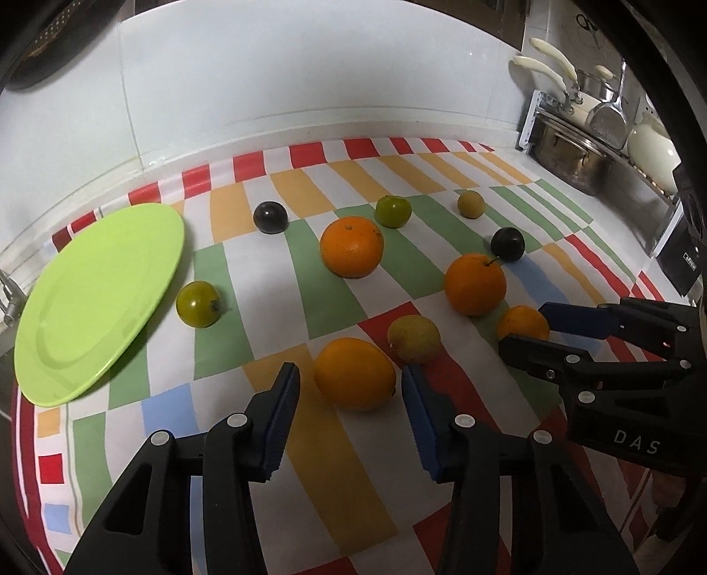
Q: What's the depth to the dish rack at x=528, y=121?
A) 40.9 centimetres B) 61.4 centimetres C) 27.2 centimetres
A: A
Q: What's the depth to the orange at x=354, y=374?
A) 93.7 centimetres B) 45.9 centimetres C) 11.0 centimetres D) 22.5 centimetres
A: C
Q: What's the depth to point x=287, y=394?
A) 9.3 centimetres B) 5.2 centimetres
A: A
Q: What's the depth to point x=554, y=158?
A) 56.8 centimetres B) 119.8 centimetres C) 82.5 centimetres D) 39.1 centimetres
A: D
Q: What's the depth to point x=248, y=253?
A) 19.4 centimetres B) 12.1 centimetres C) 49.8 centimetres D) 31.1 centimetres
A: A
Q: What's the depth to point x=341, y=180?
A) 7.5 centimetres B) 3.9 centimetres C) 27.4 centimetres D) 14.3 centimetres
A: C
